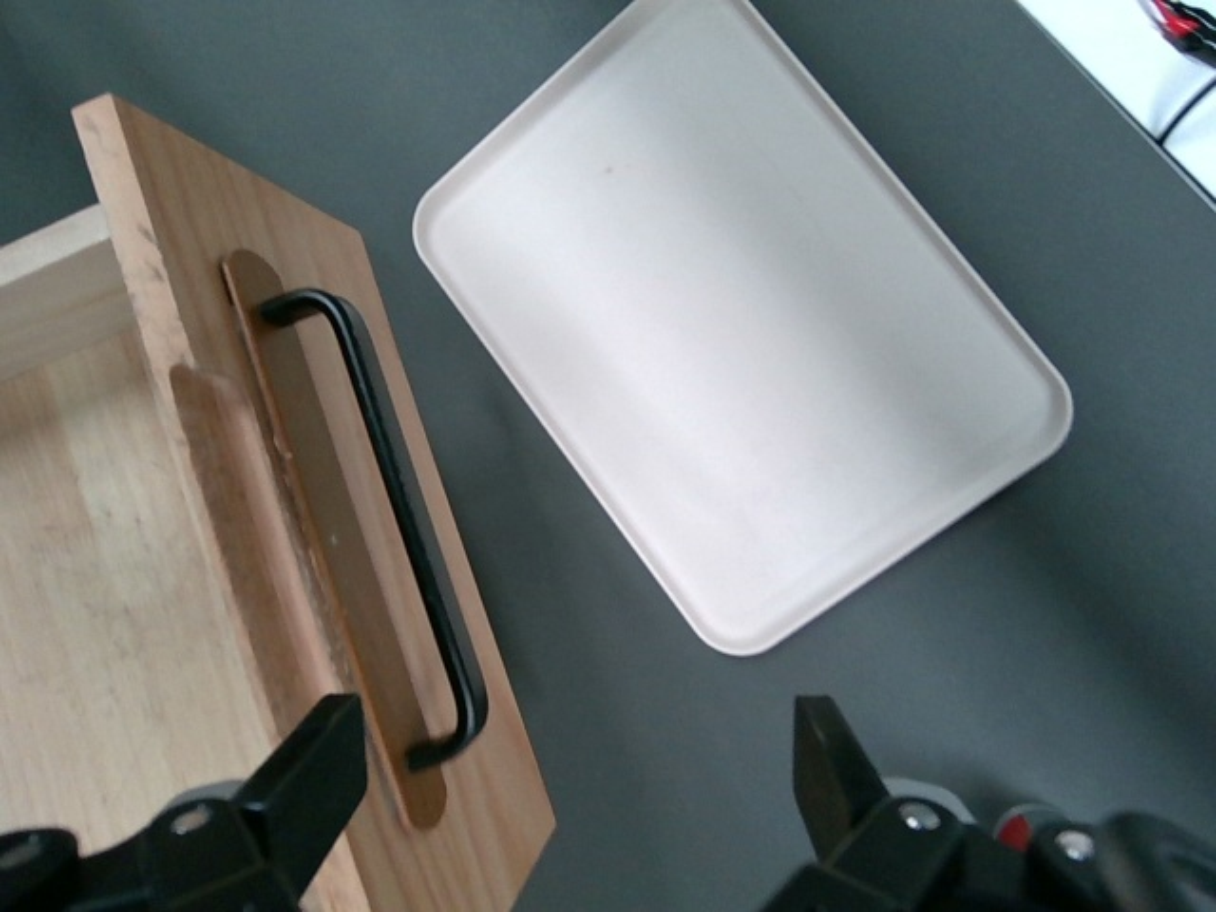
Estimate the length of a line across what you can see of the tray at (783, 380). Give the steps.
True span ≈ 39.1 cm
Edge pixels: (560, 71), (911, 549)
Apparent span = √((911 − 560)² + (549 − 71)²) = 593 px
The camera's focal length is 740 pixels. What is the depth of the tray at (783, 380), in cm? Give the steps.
Depth = focal length × true span / apparent span = 740 × 39.1 / 593 = 48.8 cm
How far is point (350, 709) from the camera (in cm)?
13.5
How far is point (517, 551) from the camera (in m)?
0.517
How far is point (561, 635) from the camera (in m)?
0.512
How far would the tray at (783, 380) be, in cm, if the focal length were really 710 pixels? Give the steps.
Depth = focal length × true span / apparent span = 710 × 39.1 / 593 = 46.8 cm
